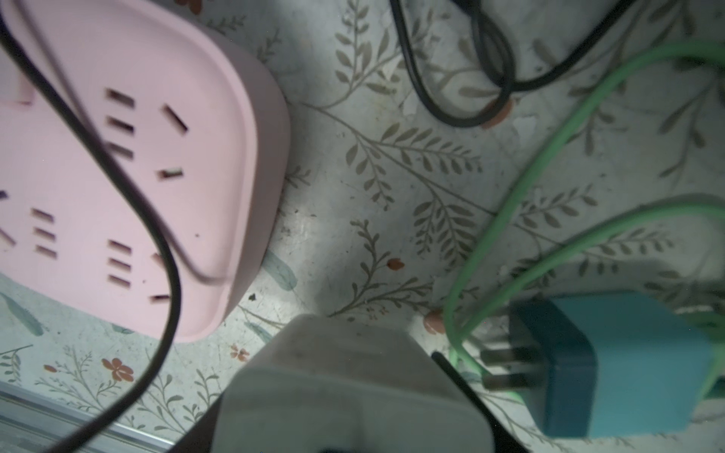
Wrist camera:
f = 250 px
### Gripper-to-pink power strip alignment offset, please. Answer in centimetres. Answer in JSON. Positive means left and down.
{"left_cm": 3.9, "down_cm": -8.3}

### What is the remaining forward travel for the fingers to reach the pink power strip (centimetres)? Answer in JSON.
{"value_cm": 0.6}

